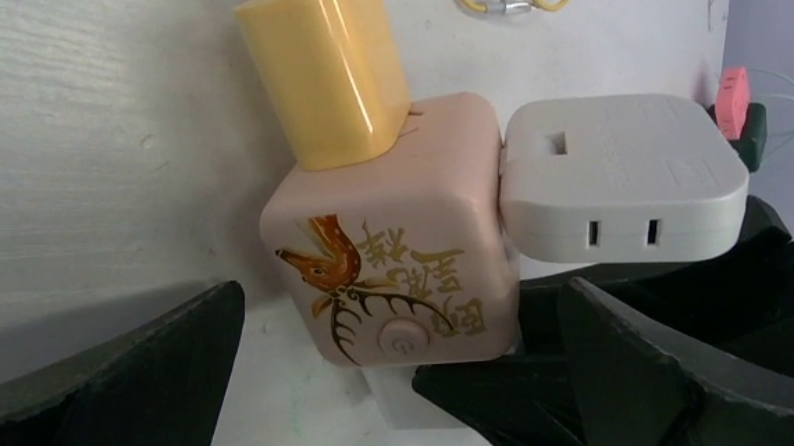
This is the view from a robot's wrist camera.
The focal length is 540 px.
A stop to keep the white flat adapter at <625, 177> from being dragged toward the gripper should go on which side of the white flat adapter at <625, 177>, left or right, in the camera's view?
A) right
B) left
B
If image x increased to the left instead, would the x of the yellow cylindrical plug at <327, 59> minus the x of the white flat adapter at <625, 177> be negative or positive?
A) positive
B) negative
A
